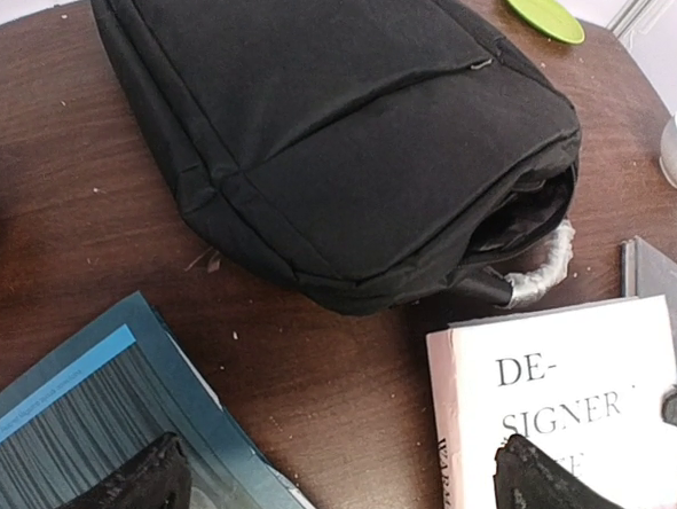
what is distance of pixel column 508, row 393 to the camera
Options: 0.367 meters | 0.189 meters | 0.714 meters
0.189 meters
Verify: pixel column 513, row 507 has smaller depth from the camera than pixel column 613, row 381.
Options: No | Yes
Yes
Does pixel column 386, row 245 sit beyond the 0.4 meters mark from the camera?
Options: Yes | No
No
